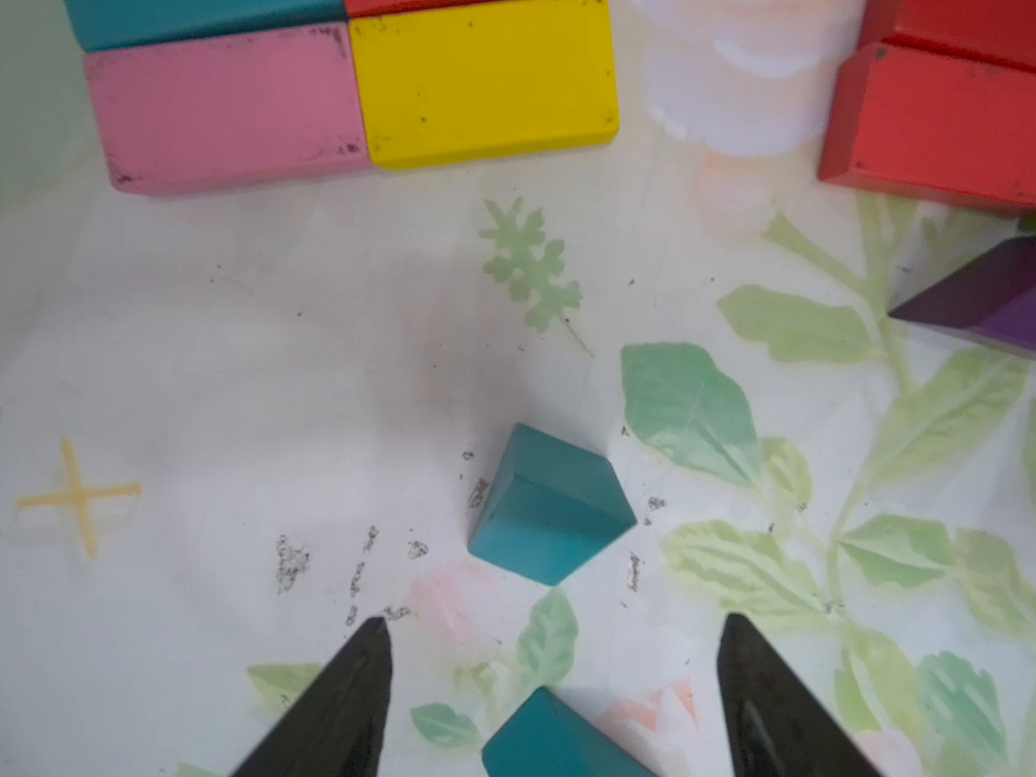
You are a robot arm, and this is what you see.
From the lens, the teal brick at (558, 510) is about 5.0in away.
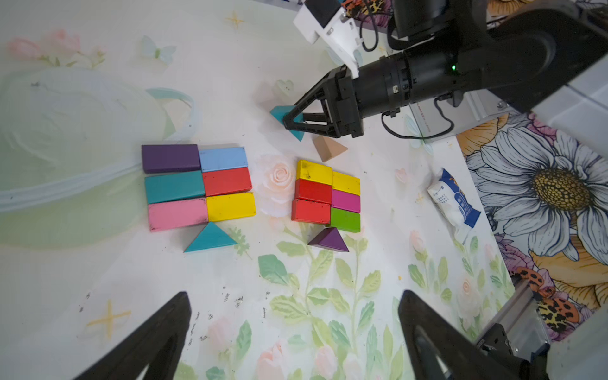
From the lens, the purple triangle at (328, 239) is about 12.1in away.
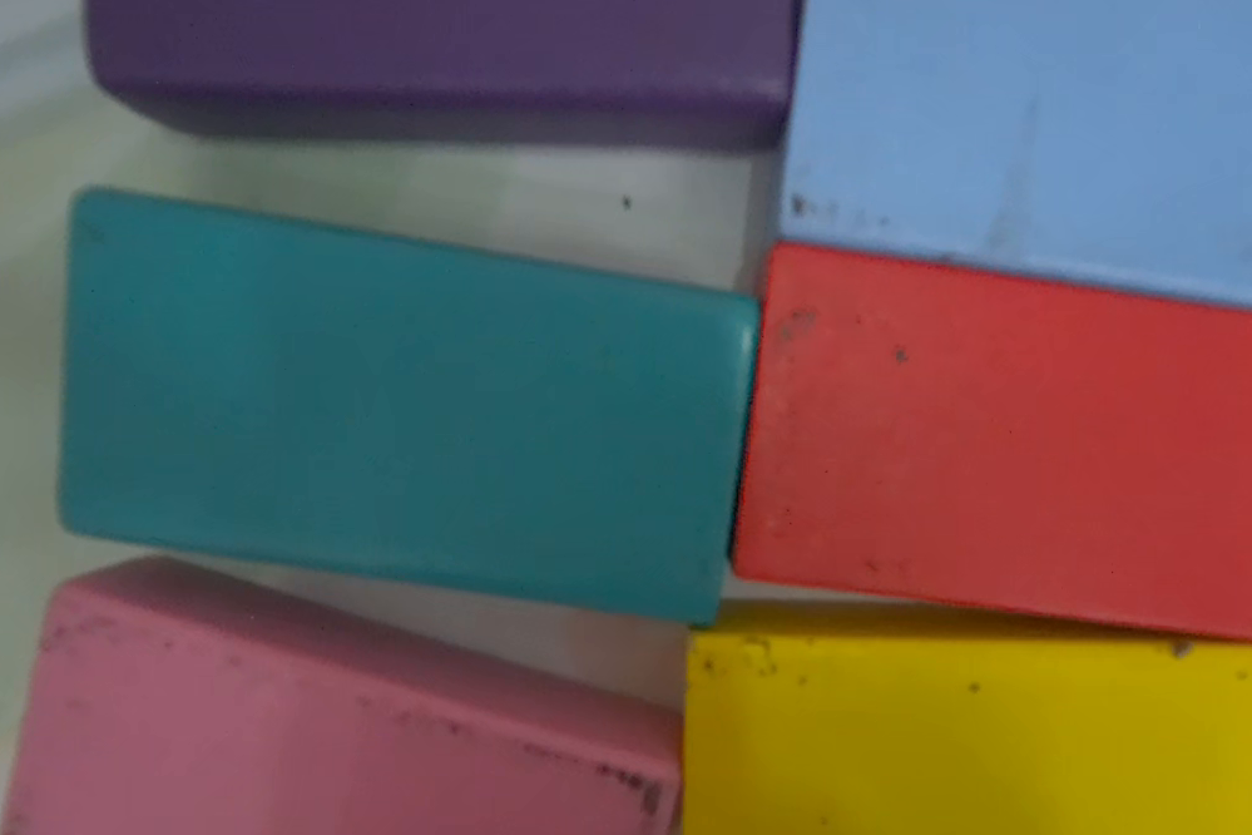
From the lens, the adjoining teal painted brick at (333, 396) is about 2.9in away.
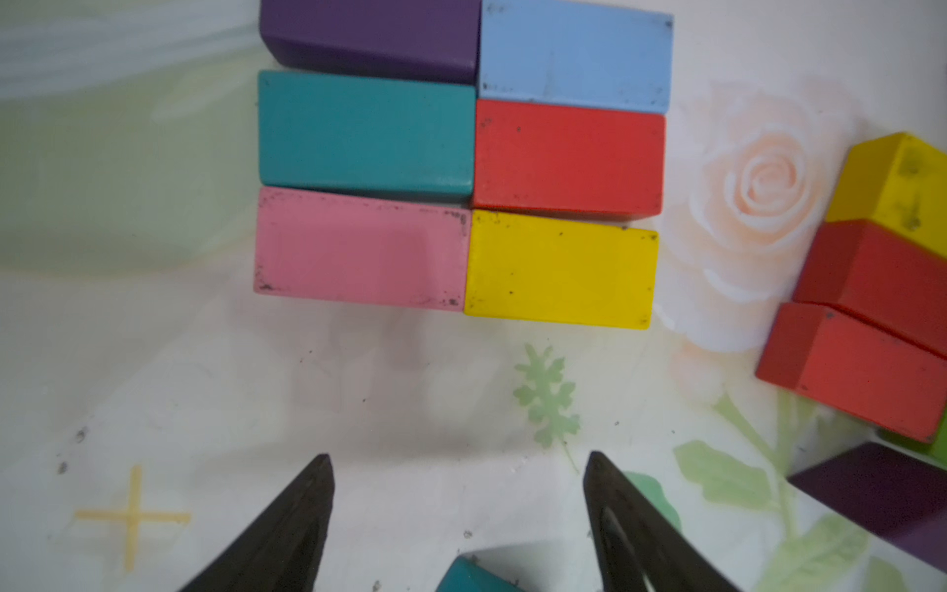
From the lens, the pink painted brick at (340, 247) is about 3.7in away.
